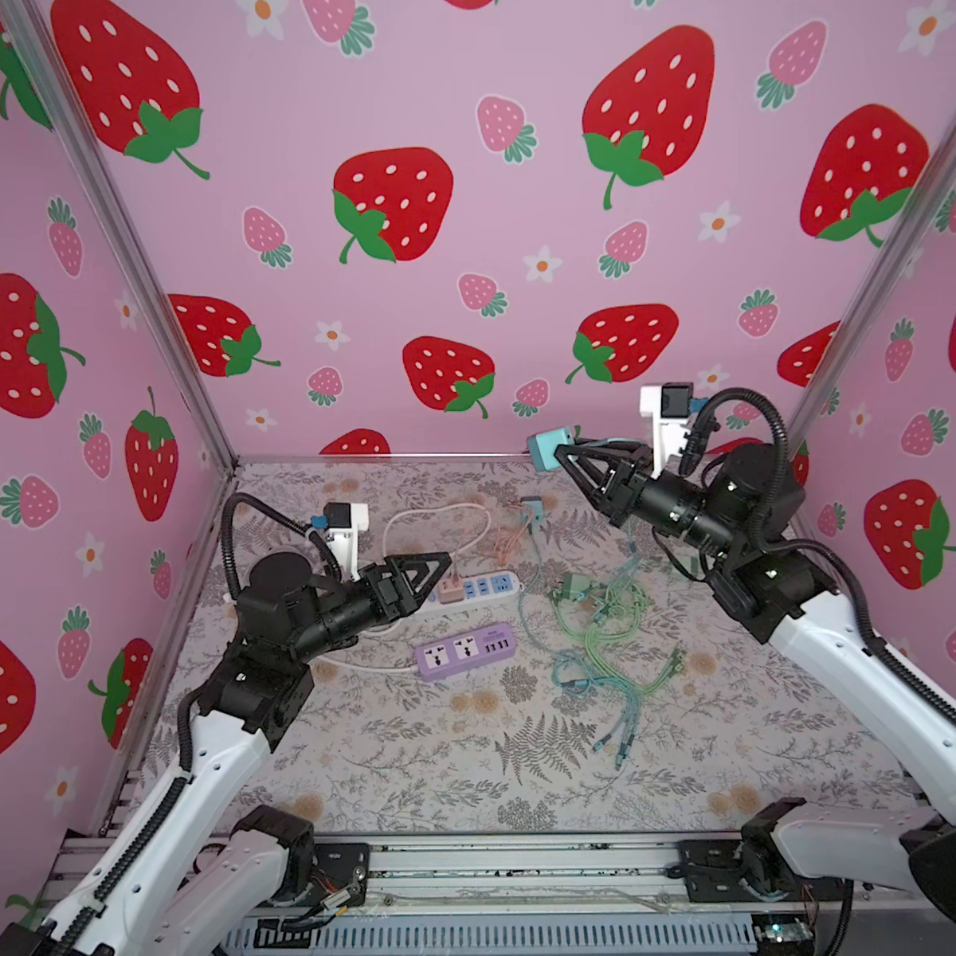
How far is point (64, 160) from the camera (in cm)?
79.3
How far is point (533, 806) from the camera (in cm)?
81.0
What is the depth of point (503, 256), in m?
0.951
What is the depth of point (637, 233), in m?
0.921
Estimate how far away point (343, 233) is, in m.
0.919
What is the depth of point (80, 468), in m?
0.827
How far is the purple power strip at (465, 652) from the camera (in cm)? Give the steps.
Edges: (415, 665), (515, 638)
Physical size ≈ 16.6 cm
Apparent size = √((515 − 415)² + (665 − 638)²) = 104 px
Focal length ≈ 580 px
Depth = focal length × physical size / apparent size = 580 × 16.6 / 104 = 92.6 cm
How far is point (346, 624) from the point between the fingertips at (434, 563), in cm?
13.6
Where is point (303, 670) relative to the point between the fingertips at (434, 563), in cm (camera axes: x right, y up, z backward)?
-11.7, -9.1, 14.0
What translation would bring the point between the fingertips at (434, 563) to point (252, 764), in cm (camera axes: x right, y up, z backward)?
-14.9, -16.2, 18.6
